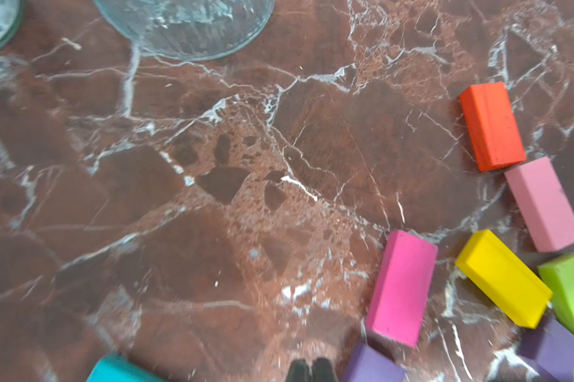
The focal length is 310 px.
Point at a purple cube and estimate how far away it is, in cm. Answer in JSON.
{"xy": [551, 348], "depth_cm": 20.1}
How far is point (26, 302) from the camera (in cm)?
16.7
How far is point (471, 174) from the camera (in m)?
0.234
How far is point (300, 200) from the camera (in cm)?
20.6
